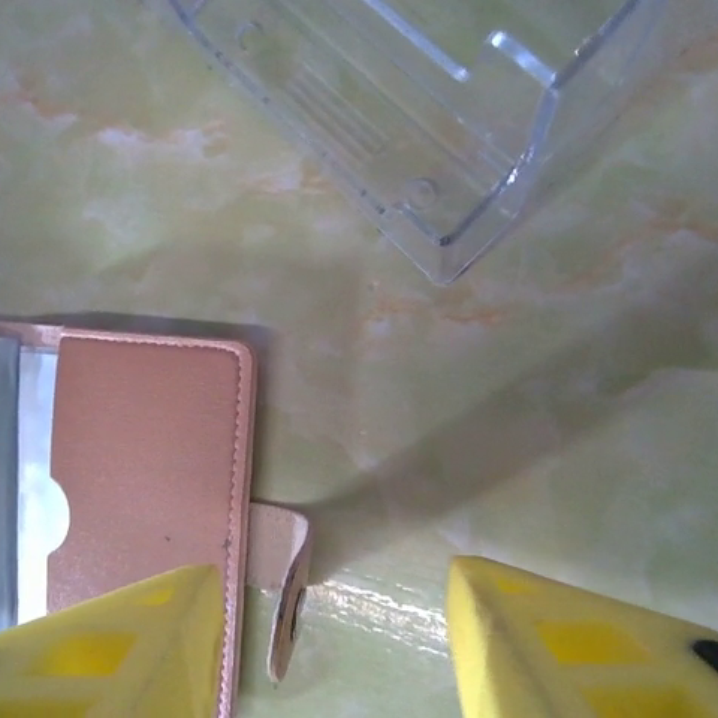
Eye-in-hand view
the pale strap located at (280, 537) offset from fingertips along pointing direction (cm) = 4.7
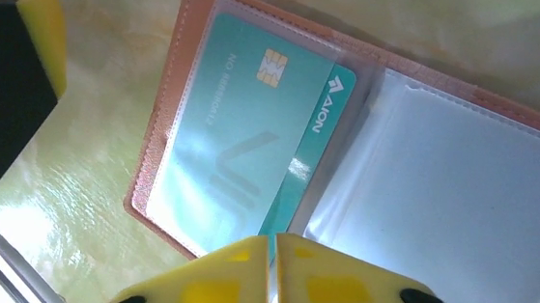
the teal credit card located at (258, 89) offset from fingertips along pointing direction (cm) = 5.0
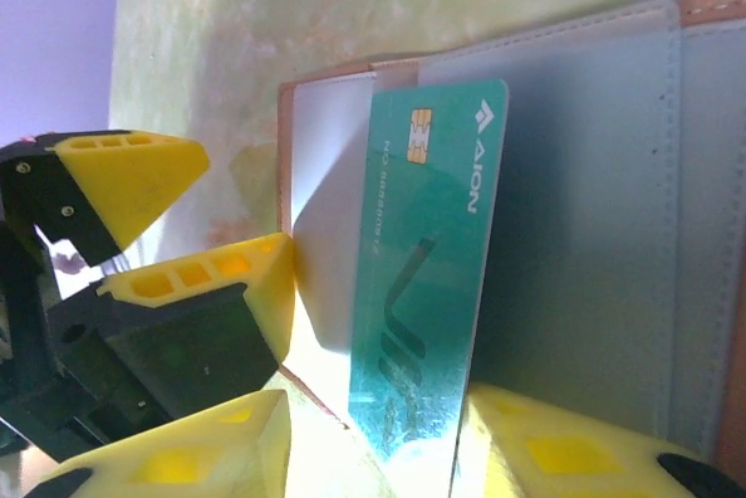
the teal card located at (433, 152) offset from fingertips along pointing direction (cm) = 2.6
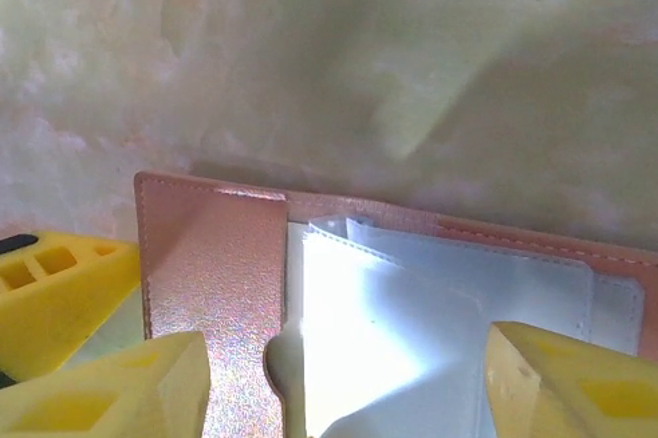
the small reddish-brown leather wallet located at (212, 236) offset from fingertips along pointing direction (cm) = 6.6
